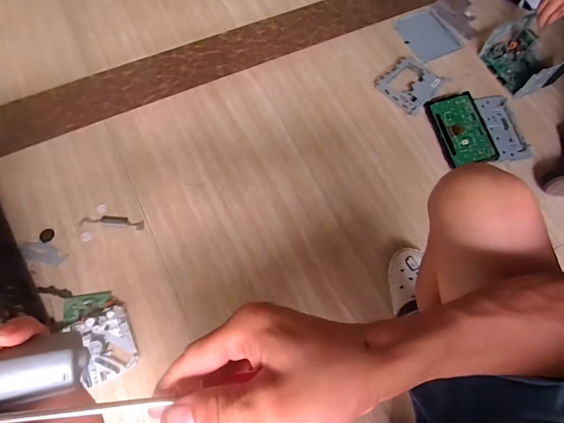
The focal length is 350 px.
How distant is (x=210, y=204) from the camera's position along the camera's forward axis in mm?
845

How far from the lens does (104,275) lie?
78.0 cm

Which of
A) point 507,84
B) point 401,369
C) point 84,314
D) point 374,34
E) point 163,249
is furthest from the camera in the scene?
point 374,34

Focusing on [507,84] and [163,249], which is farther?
[507,84]

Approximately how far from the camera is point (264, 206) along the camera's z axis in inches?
33.22

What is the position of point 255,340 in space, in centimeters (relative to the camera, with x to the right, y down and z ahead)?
(-1.4, 7.1, 19.7)

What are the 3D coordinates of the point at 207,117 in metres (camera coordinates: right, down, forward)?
(-0.187, -0.239, 0.927)

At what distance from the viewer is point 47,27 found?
3.342 feet

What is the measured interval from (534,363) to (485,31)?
3.468 feet

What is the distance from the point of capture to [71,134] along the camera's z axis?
0.90 m

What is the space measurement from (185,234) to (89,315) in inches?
9.30

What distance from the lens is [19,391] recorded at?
0.21 m

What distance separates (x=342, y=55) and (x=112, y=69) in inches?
24.72

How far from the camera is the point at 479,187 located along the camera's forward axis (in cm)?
33.5

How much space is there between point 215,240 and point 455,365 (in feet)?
2.14

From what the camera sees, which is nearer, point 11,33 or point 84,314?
point 84,314

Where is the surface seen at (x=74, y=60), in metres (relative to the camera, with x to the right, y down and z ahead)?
(-0.545, -0.400, 0.995)

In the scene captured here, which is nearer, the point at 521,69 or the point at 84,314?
the point at 84,314

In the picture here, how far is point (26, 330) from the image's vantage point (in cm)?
23.0

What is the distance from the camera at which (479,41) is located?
97.0 centimetres

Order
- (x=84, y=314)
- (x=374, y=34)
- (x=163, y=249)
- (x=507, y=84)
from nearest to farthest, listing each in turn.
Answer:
1. (x=84, y=314)
2. (x=163, y=249)
3. (x=507, y=84)
4. (x=374, y=34)

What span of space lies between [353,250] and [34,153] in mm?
779

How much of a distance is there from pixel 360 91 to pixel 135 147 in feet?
1.94
